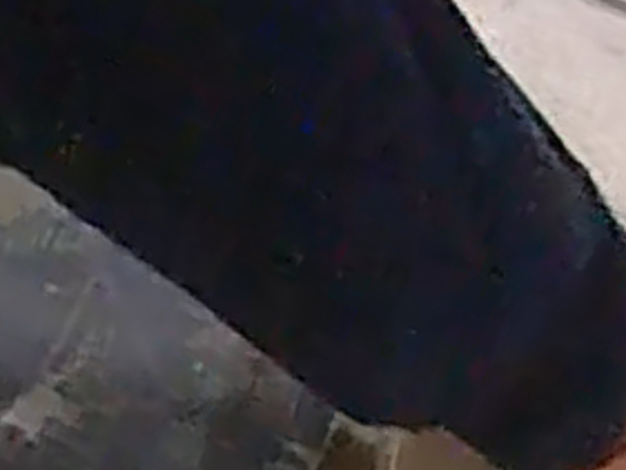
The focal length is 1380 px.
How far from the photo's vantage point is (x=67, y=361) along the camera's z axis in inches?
31.81

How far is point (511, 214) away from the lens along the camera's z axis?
0.953ft

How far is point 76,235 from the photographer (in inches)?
32.60

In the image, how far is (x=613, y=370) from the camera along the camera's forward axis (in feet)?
1.06

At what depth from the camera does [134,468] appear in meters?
0.78

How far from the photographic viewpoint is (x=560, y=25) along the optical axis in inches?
17.02

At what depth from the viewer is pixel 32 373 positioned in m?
0.81

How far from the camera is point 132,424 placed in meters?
0.79

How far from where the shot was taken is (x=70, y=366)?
80.7 centimetres

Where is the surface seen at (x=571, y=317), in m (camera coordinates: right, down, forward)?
(0.058, 0.019, 0.309)
